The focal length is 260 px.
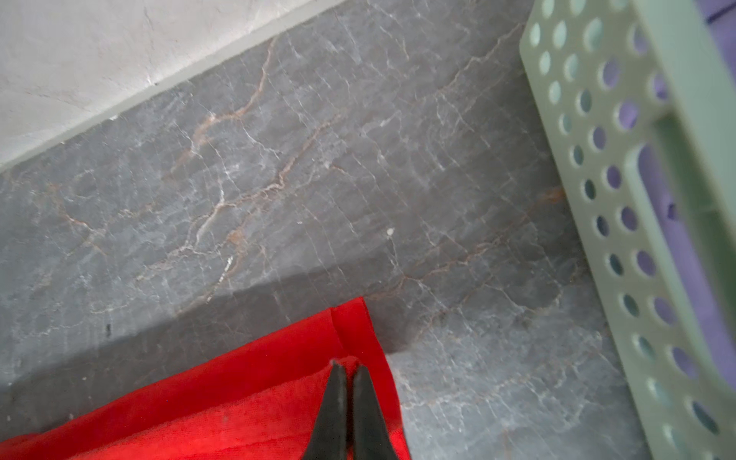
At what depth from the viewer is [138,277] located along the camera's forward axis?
0.641 feet

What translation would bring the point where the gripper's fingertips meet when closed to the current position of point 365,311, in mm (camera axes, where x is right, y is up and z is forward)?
(7, 8, 50)

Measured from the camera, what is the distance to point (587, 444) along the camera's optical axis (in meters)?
0.115

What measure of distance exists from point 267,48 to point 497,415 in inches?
10.30

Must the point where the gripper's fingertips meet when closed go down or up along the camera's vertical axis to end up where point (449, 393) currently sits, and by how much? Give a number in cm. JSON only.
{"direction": "down", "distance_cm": 2.8}

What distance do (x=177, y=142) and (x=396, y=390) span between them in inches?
8.99

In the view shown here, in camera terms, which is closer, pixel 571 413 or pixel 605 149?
pixel 605 149

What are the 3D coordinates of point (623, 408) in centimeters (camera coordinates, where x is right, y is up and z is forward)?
(11.9, -7.4, 11.3)

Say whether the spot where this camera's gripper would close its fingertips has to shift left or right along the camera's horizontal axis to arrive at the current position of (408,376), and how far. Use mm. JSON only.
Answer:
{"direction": "right", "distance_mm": 30}

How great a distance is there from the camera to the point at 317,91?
0.584 ft

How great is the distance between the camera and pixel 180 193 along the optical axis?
7.74 inches

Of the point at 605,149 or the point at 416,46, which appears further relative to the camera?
the point at 416,46

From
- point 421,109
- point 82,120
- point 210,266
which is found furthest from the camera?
point 82,120

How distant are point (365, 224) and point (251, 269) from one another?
81 millimetres

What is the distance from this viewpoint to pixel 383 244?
15.1 cm

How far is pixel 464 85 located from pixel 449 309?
0.399 feet

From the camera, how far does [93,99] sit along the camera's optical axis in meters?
0.245

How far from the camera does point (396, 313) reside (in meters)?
0.143

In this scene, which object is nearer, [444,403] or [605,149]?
[605,149]

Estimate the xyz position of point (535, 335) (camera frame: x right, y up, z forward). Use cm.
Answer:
(8.9, -4.8, 12.5)

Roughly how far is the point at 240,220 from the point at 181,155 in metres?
0.077

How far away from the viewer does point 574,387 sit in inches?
4.67

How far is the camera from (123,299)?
196 millimetres

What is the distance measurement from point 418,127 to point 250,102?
125 millimetres

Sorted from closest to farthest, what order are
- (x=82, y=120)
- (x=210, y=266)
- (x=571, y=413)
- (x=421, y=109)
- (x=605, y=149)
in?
(x=605, y=149) → (x=571, y=413) → (x=421, y=109) → (x=210, y=266) → (x=82, y=120)

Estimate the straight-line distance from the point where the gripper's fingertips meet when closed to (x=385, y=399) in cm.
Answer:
5.3

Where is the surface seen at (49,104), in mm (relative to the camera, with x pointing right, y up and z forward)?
(-283, 109, 239)
